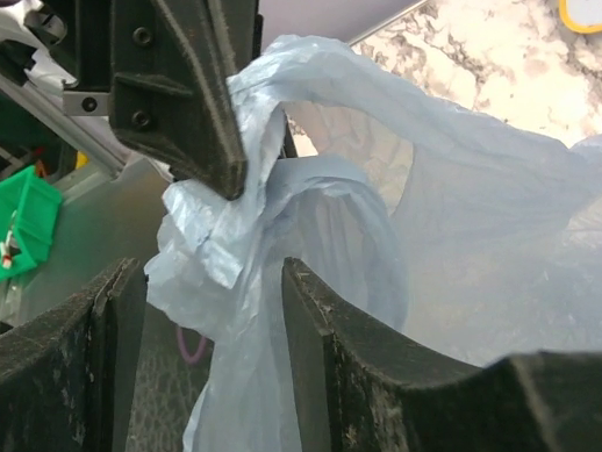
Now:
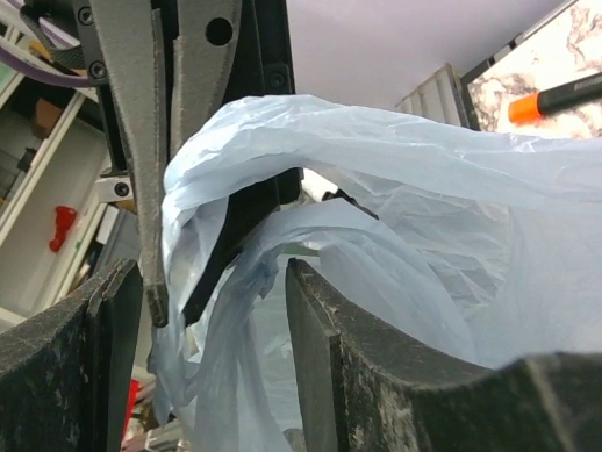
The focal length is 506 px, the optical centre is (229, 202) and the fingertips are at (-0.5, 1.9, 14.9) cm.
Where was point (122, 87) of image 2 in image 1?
out of view
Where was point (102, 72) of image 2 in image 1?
out of view
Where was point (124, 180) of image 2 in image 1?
[97, 96]
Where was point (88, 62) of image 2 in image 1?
out of view
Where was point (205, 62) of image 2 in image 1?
out of view
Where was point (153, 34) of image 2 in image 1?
out of view
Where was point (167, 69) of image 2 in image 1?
out of view
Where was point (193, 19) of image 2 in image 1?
out of view
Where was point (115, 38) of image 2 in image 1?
out of view
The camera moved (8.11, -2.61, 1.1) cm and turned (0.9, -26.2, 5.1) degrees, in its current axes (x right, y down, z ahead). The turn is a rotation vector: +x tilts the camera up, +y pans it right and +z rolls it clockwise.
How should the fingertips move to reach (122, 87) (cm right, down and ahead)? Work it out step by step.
Match in image 1: out of view, so can't triangulate
Depth ≈ 14.2 cm
Right of the camera = (x - centre x) * depth / focal length = (122 - 229) * 14.2 / 506 = -3.0 cm
Down from the camera = (y - centre y) * depth / focal length = (87 - 202) * 14.2 / 506 = -3.2 cm
From the fingertips = (right, down, depth) - fingertips = (-3.0, -3.2, 14.2) - (-0.5, 1.9, 14.9) = (-2.5, -5.1, -0.7) cm
Is that point where the fingertips would close? no
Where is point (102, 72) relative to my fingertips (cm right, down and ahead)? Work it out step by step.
Match in image 1: out of view, so can't triangulate
Depth ≈ 17.6 cm
Right of the camera = (x - centre x) * depth / focal length = (102 - 229) * 17.6 / 506 = -4.4 cm
Down from the camera = (y - centre y) * depth / focal length = (72 - 202) * 17.6 / 506 = -4.5 cm
From the fingertips = (right, down, depth) - fingertips = (-4.4, -4.5, 17.6) - (-0.5, 1.9, 14.9) = (-3.9, -6.4, 2.7) cm
Is that point where the fingertips would close? no
